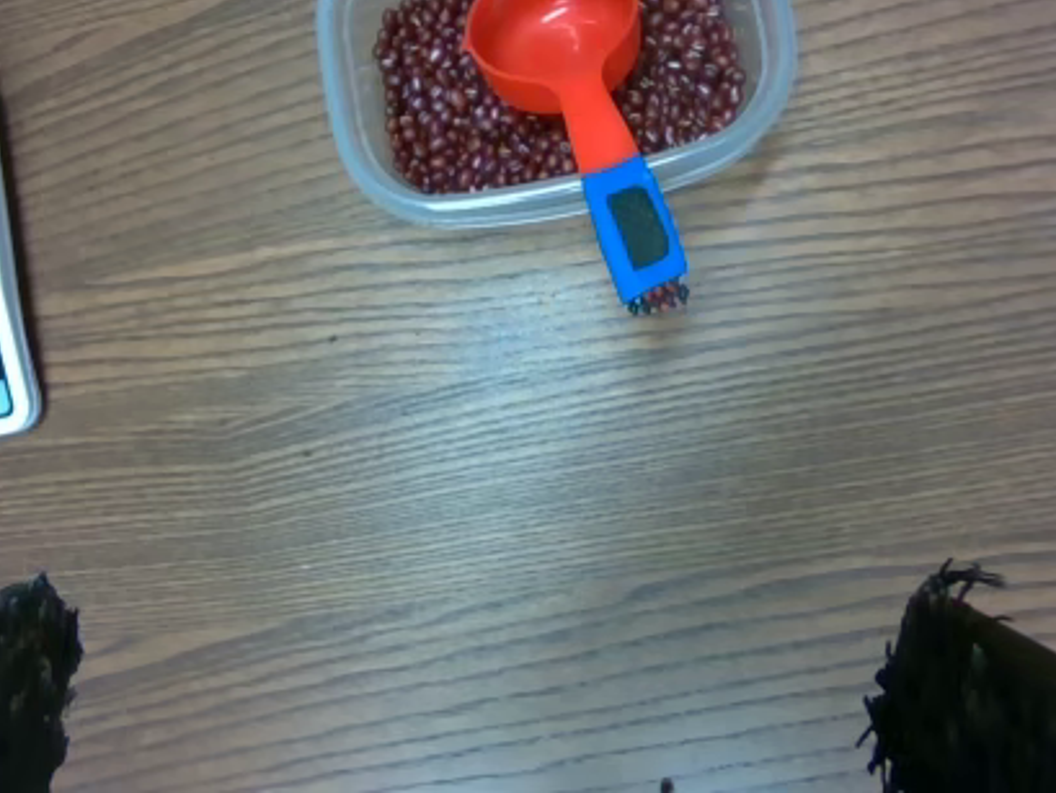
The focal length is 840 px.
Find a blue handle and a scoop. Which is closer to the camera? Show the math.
Blue handle: pixel (639, 236), depth ≈ 25.8 cm
Scoop: pixel (553, 29), depth ≈ 33.1 cm
Depths: 25.8 < 33.1
Closer: blue handle
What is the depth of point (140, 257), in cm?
38.5
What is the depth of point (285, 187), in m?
0.375
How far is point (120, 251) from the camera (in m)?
0.387
